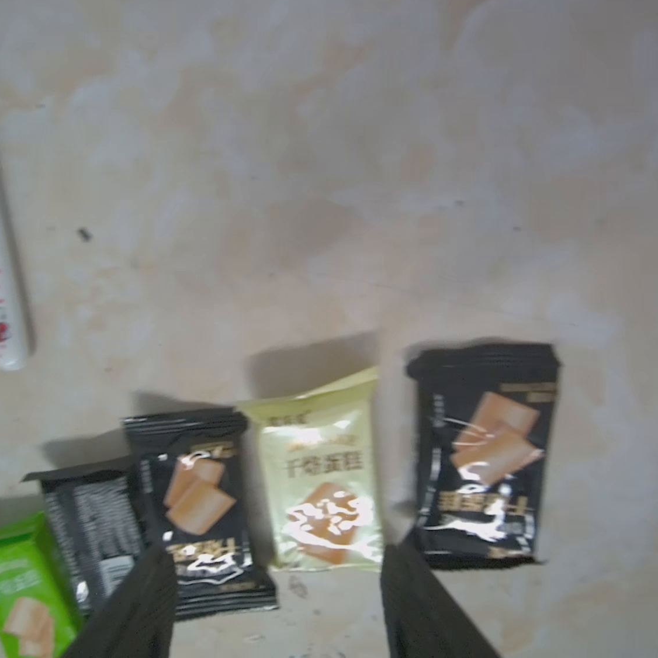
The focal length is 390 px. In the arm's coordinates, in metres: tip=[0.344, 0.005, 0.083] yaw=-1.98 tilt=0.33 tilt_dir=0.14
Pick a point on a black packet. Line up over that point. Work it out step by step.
Black packet: at (485, 386)
Spot straight below the gripper: (310, 432)
Gap right in the picture ≈ 0.062 m
Gap up in the picture ≈ 0.021 m
Picture right, in the arm's axes = (cos(yaw), sin(yaw)) = (cos(-1.98), sin(-1.98)) = (-0.398, -0.917)
Picture up, in the arm's axes = (-sin(yaw), cos(yaw)) = (0.917, -0.398)
Move = gap right × picture right + gap up × picture up = 0.062 × (-0.398, -0.917) + 0.021 × (0.917, -0.398) = (-0.005, -0.065) m
Target = tip + move = (0.344, 0.005) + (-0.005, -0.065) = (0.339, -0.060) m
Distance to move = √((-0.005)² + (-0.065)²) = 0.065 m
Lined up already (within 0.02 m)? 0.065 ≥ 0.02, so no
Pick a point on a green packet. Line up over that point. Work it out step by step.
Green packet: at (10, 561)
Spot straight below the gripper: (310, 432)
Gap right in the picture ≈ -0.141 m
Gap up in the picture ≈ -0.073 m
Picture right, in the arm's axes = (cos(yaw), sin(yaw)) = (cos(-1.98), sin(-1.98)) = (-0.398, -0.917)
Picture up, in the arm's axes = (-sin(yaw), cos(yaw)) = (0.917, -0.398)
Move = gap right × picture right + gap up × picture up = -0.141 × (-0.398, -0.917) + (-0.073) × (0.917, -0.398) = (-0.011, 0.158) m
Target = tip + move = (0.344, 0.005) + (-0.011, 0.158) = (0.333, 0.163) m
Distance to move = √((-0.011)² + 0.158²) = 0.158 m
Lined up already (within 0.02 m)? 0.158 ≥ 0.02, so no
